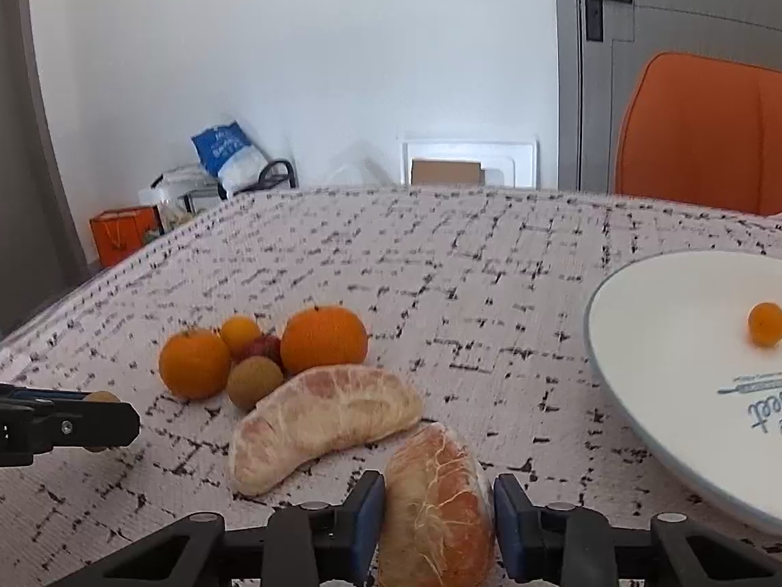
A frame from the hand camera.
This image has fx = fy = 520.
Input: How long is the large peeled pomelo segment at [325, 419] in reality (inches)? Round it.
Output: 3 inches
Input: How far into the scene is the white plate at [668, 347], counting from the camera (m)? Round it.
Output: 0.24 meters
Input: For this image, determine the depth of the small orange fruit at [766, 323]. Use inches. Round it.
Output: 9 inches
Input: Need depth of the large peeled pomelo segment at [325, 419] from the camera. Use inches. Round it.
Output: 8 inches
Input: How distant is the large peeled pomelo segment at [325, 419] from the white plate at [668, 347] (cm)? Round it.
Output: 17 centimeters
